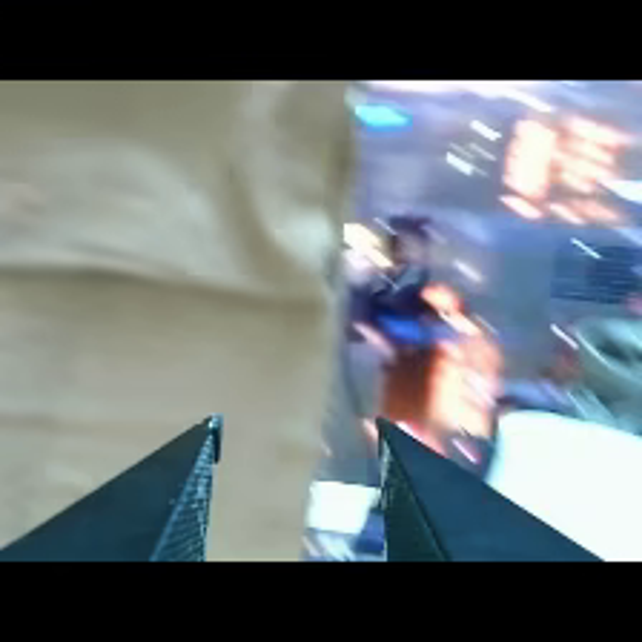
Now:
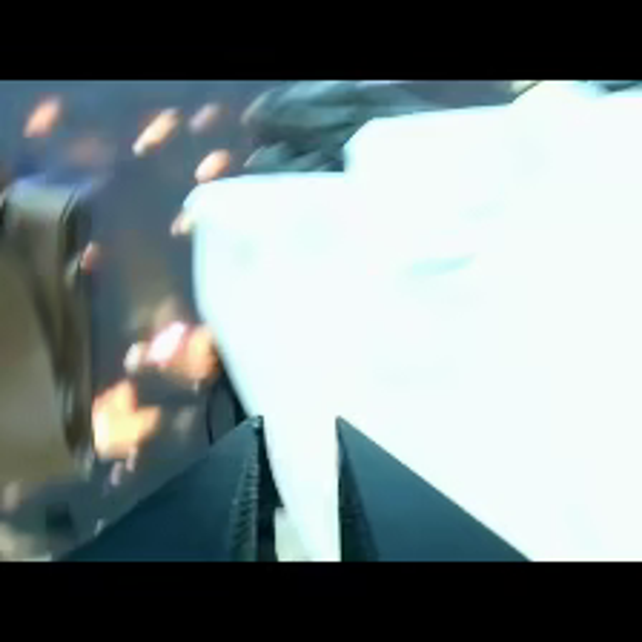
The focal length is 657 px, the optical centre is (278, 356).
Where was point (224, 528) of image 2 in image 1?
on the gripper
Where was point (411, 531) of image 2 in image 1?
on the gripper
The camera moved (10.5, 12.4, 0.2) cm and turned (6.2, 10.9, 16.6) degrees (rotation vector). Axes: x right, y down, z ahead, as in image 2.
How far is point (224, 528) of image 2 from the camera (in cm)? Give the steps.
Match in image 1: it moves with the camera, so can't triangulate
Estimated depth ≈ 11.8 cm
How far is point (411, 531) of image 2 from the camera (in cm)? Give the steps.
Match in image 1: it moves with the camera, so can't triangulate
Estimated depth ≈ 10.7 cm
